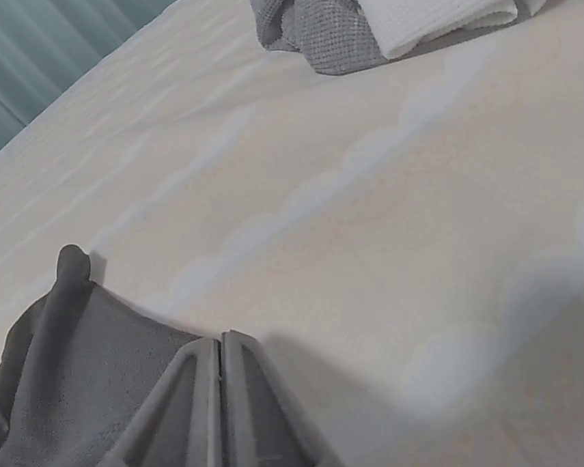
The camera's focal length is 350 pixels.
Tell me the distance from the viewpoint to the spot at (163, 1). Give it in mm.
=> Its depth is about 1028 millimetres.
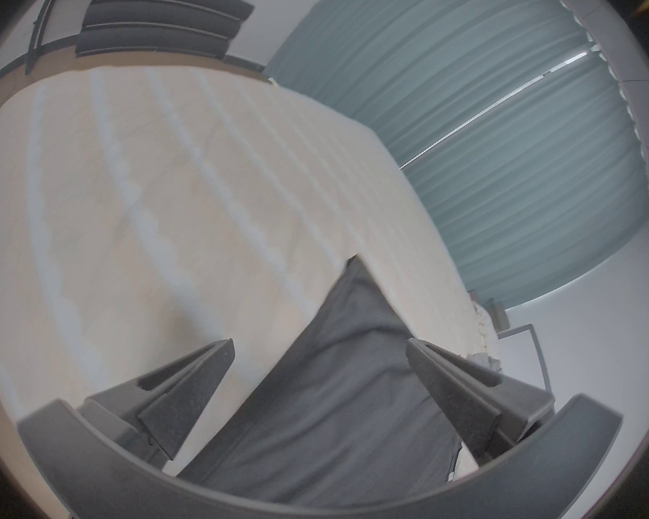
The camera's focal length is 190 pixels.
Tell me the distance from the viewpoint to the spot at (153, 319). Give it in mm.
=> Its depth is about 90 millimetres.
